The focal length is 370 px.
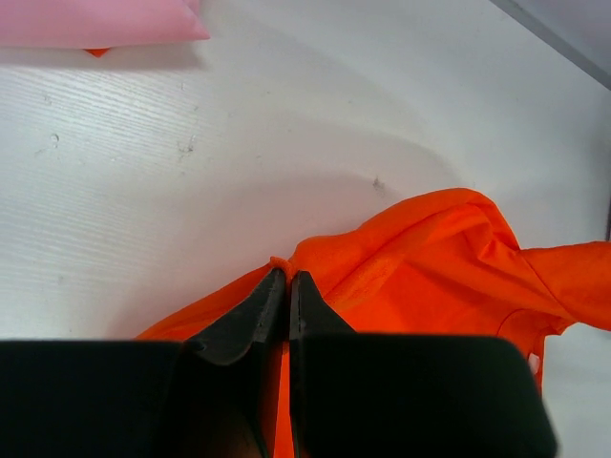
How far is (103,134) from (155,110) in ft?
0.143

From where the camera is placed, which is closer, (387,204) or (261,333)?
(261,333)

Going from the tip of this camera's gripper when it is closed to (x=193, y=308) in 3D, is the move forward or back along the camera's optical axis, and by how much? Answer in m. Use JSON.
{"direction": "forward", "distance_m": 0.163}

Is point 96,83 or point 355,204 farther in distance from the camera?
point 355,204

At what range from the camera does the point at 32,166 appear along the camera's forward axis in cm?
26.6

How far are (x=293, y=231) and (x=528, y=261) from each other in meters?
0.232

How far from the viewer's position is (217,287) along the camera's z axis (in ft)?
1.081

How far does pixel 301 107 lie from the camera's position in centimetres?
35.0

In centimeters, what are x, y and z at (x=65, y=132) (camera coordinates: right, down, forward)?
(-17.5, -7.6, 27.3)

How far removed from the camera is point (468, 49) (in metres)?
0.432

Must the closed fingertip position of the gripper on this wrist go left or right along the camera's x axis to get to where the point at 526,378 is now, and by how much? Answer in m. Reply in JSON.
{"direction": "right", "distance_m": 0.025}

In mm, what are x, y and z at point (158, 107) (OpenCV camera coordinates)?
(-116, -103, 298)

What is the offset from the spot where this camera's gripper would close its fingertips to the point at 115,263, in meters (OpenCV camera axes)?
(-0.142, 0.006, 0.144)

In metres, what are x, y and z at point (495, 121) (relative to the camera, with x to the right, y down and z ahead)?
(0.240, -0.141, 0.459)

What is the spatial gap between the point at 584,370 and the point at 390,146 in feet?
1.646

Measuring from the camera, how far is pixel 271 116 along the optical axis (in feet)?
1.111

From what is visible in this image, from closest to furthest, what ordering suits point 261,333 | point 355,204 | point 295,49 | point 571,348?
point 261,333
point 295,49
point 355,204
point 571,348

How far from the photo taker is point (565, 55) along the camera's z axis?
50.7cm

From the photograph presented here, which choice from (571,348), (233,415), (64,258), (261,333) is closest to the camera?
(233,415)

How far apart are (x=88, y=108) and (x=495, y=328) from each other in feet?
1.494

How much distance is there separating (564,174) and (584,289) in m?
0.247

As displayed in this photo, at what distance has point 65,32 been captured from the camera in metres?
0.237

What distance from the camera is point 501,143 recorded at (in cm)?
46.7

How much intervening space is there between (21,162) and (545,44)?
1.981 ft

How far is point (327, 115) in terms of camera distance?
36.2 cm

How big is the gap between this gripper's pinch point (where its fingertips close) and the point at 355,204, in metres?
0.246

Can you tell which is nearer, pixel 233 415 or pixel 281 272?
pixel 233 415
